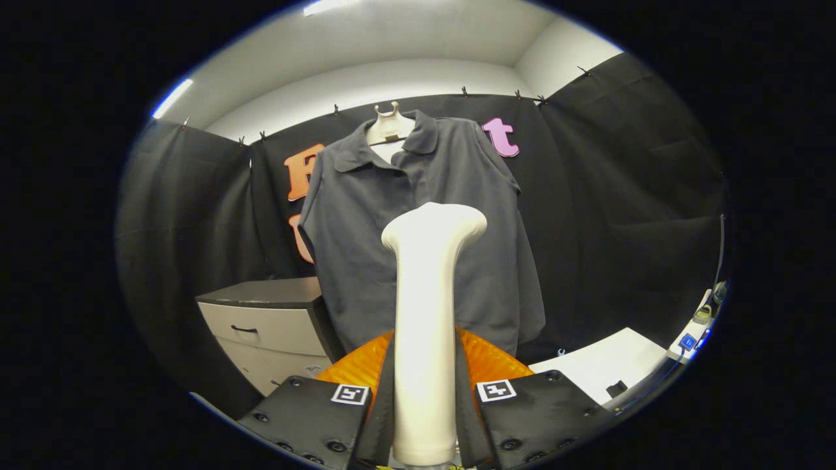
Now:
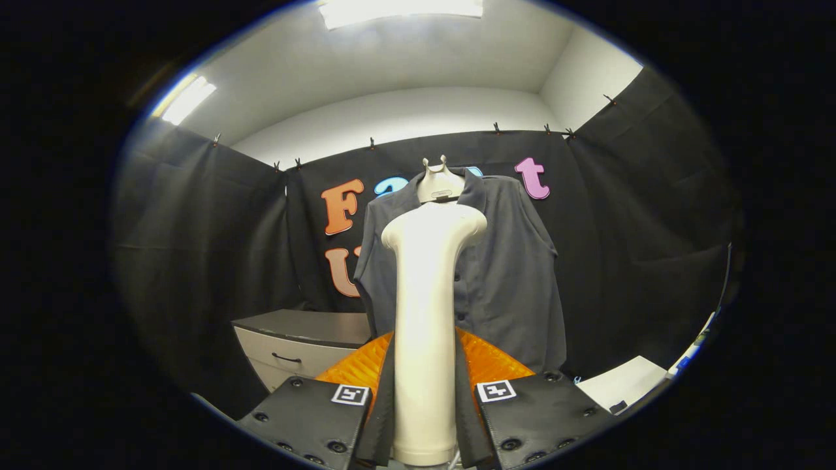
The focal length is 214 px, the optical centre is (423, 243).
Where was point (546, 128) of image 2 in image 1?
[517, 93]
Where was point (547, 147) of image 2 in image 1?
[517, 111]
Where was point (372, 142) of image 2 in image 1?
[336, 109]
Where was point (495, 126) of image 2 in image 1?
[463, 90]
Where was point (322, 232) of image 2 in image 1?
[285, 199]
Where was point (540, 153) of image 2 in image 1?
[509, 115]
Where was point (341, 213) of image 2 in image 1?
[303, 178]
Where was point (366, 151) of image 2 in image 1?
[330, 118]
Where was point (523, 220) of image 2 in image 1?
[479, 156]
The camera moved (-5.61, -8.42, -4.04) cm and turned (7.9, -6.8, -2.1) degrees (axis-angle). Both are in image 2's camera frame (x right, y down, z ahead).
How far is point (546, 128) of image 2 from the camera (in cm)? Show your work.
Same point in image 1: (517, 93)
Lens distortion: too large to triangulate
Depth ≈ 109.8 cm
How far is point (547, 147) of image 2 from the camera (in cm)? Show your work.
Same point in image 1: (517, 111)
Lens distortion: too large to triangulate
Depth ≈ 104.4 cm
